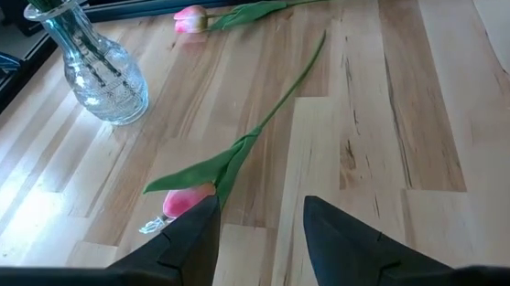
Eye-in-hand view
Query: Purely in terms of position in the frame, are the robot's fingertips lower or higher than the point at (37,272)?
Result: higher
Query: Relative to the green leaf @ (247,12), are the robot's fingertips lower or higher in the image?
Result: lower
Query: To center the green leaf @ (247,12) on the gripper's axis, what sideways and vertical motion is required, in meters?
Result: right: 0.001 meters, up: 0.107 meters
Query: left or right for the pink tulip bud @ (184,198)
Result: left
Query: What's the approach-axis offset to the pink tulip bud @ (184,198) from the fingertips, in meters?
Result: 0.108 meters
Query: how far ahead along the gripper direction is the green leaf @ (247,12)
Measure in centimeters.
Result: 35.0 centimeters
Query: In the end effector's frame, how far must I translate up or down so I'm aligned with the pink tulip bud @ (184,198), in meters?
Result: down: 0.051 meters
